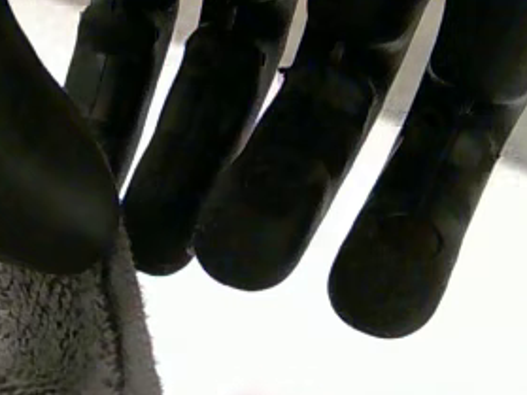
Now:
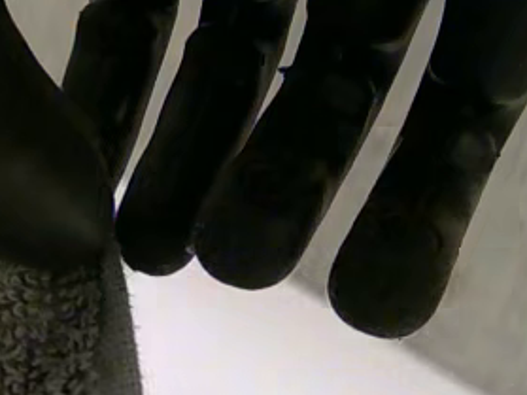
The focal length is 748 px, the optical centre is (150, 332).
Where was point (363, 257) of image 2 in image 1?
on the gripper
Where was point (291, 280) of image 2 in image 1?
hidden
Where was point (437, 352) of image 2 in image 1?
out of view
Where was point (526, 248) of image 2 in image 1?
out of view
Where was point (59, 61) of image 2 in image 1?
out of view
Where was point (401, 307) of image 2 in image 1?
on the gripper
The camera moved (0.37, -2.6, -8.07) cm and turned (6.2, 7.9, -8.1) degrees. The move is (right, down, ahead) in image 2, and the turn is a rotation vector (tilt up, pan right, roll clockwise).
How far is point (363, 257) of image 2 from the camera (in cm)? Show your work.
Same point in image 1: it moves with the camera, so can't triangulate
Depth ≈ 11.1 cm
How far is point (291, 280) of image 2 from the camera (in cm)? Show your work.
Same point in image 1: hidden, so can't triangulate
Depth ≈ 72.9 cm
